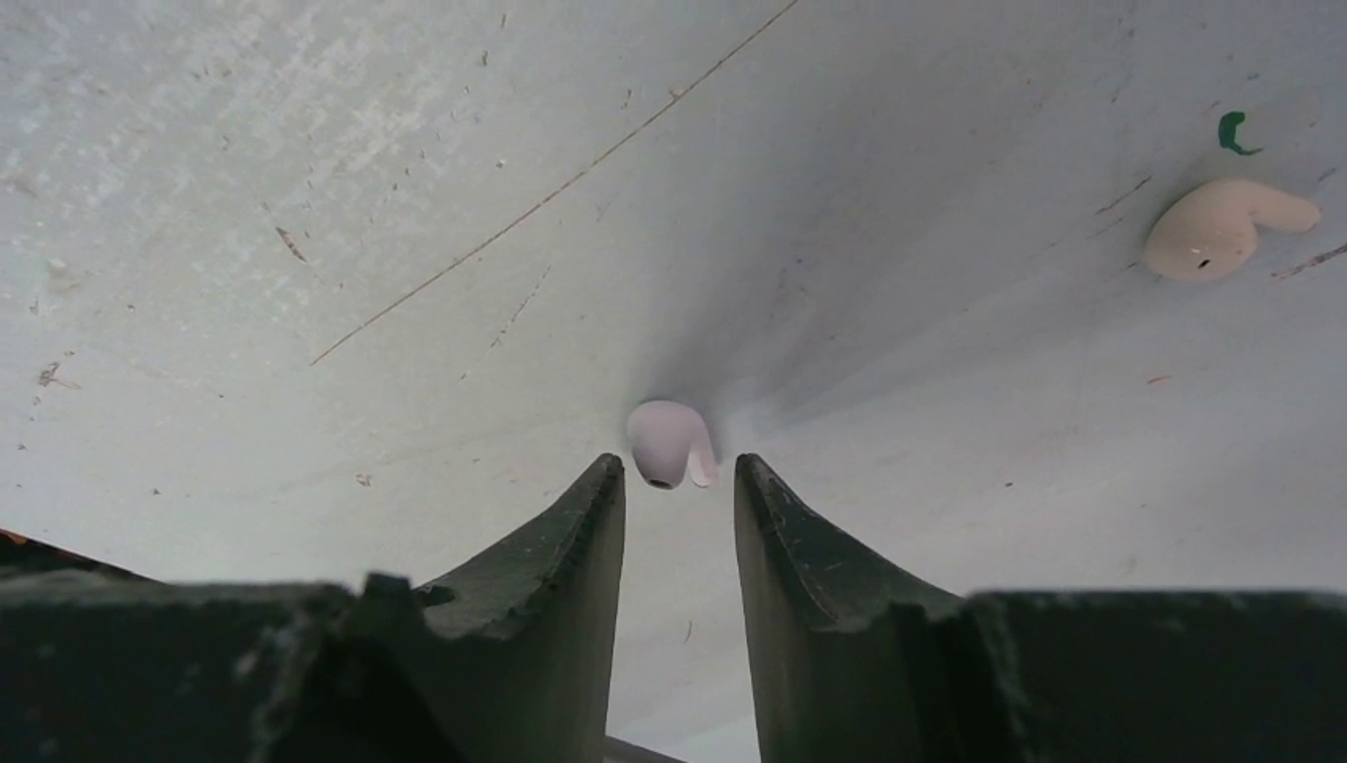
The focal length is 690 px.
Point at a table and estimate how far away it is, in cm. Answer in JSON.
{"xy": [397, 193], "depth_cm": 10.7}
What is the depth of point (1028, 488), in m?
0.187
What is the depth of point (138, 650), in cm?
3.3
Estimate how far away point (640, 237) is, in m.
0.118
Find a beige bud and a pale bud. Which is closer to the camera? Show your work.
Beige bud: at (1225, 229), depth ≈ 11.6 cm
Pale bud: at (666, 439), depth ≈ 14.8 cm
Comparison: 11.6 < 14.8
Closer to the camera: beige bud
